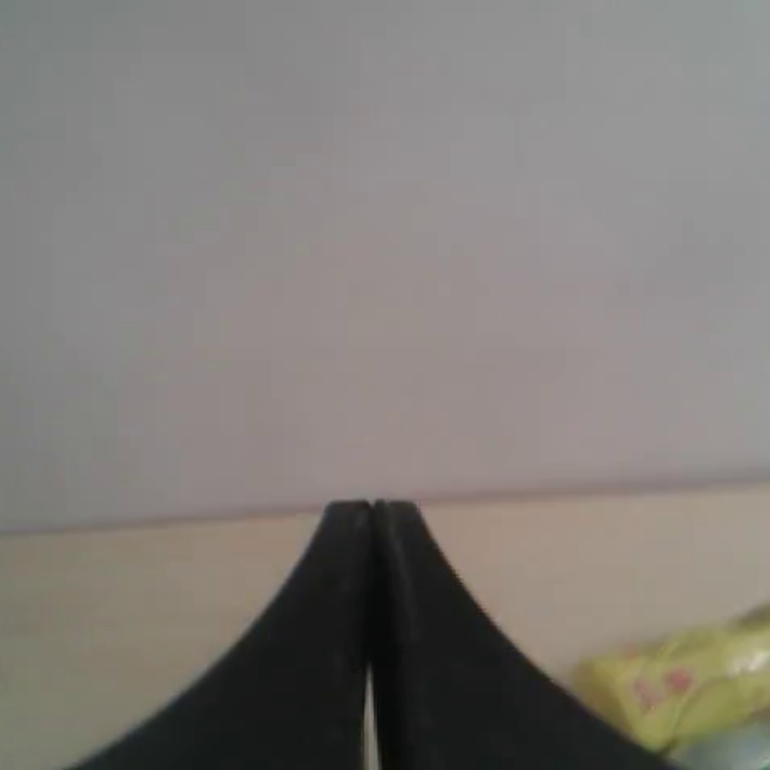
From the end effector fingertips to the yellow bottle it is 42 centimeters.
